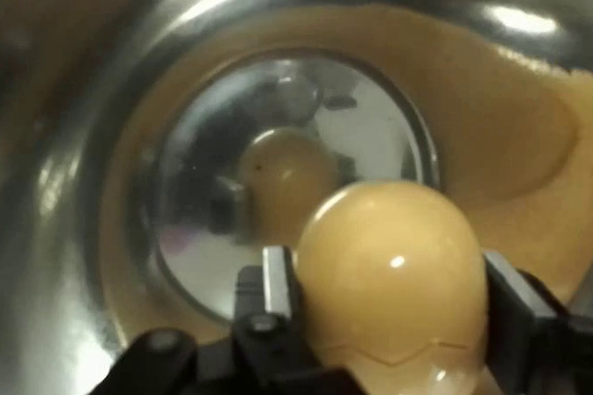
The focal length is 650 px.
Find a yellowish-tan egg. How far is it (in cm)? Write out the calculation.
Position in the image: (399, 287)
Edges: (311, 329), (486, 287)
Span in pixels = √((486 - 311)² + (329 - 287)²) = 180 px
Actual span ≈ 4.1 cm
Depth = focal length · actual span / span in pixels = 650 · 4.1 / 180 = 14.8 cm
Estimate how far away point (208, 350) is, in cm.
12.6
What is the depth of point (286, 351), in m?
0.117
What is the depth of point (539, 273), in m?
0.189
